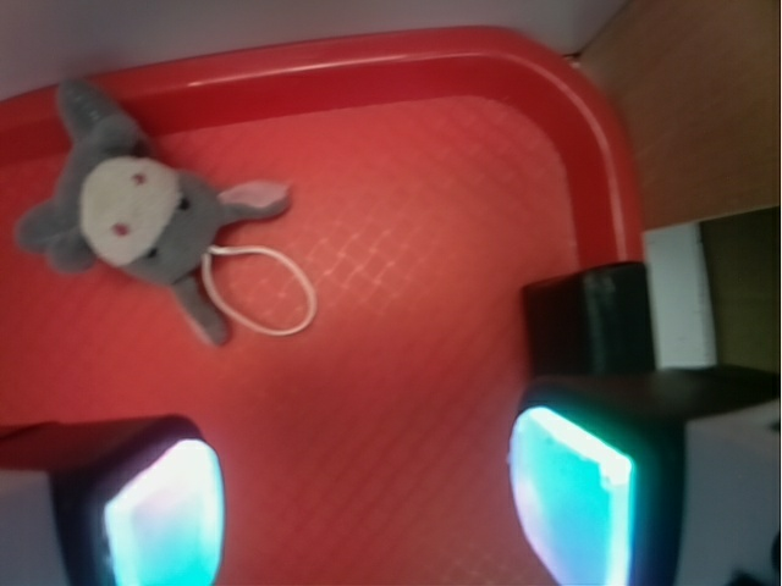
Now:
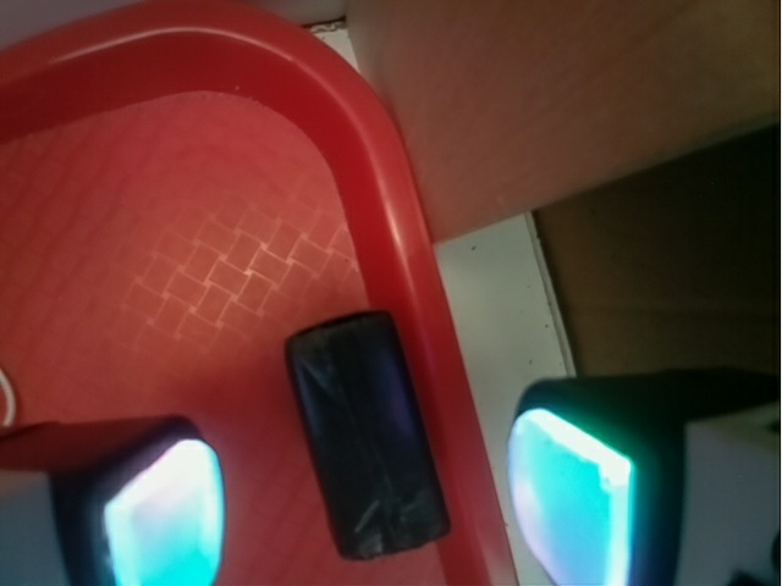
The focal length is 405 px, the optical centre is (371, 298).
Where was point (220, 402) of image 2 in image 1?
[462, 328]
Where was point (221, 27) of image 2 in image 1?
[512, 55]
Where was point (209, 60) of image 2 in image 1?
[494, 77]
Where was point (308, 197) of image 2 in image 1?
[544, 186]
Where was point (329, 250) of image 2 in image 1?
[555, 228]
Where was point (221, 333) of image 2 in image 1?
[470, 278]
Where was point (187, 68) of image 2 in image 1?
[475, 81]
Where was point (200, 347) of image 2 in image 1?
[454, 286]
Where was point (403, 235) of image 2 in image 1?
[625, 222]
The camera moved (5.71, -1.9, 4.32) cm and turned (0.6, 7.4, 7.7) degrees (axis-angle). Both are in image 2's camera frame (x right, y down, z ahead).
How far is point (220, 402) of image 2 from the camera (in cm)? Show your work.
Match in image 1: (462, 328)
Lens distortion: small
Without the rotation = (462, 328) rotated by (-0.6, -7.4, -7.7) degrees = (412, 323)
Shift in x = 412 - 220 = 192 px
Pixels from centre = 412 - 371 = 41 px
Depth = (focal length * move right - pixels from centre * move ahead) / shift = (405 * 5.71 - 41 * 4.32) / 192 = (2312.55 - 177.12) / 192 = 2135.43 / 192 = 11.1 cm
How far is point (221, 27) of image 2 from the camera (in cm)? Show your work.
Match in image 1: (512, 55)
Lens distortion: too large to triangulate
Estimated depth ≈ 9.6 cm
